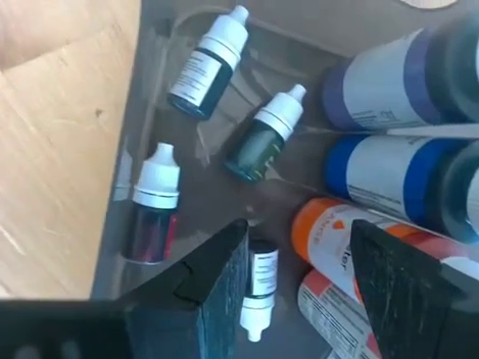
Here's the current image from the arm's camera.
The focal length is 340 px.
### left or right: which way must the white cap at 157,188 be moved to line up with the gripper?
Options: right | left
right

### From the small dark food coloring bottle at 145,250, is the gripper toward the right or left edge of the image?
Options: right | left
right

### In the picture, does the path from the white cap at 157,188 to the small dark food coloring bottle go down or up?
Options: down | up
down

